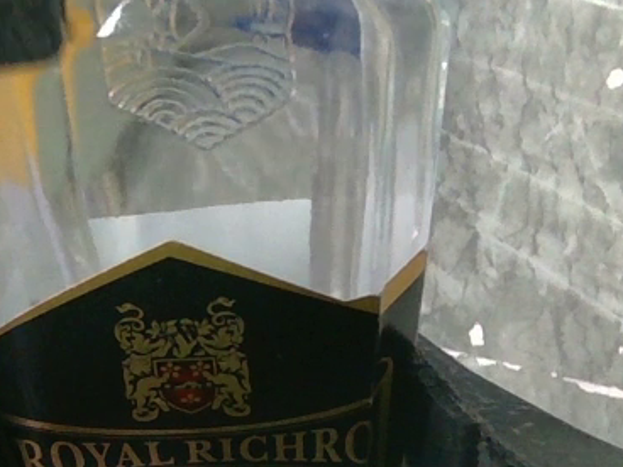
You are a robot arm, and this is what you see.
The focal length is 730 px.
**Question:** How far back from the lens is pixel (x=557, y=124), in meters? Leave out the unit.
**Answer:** 0.302

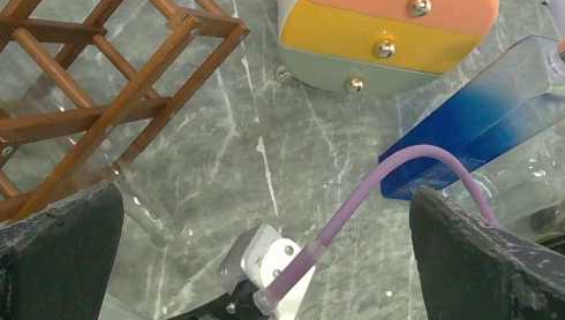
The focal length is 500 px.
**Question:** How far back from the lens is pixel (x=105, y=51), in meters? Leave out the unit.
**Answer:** 0.498

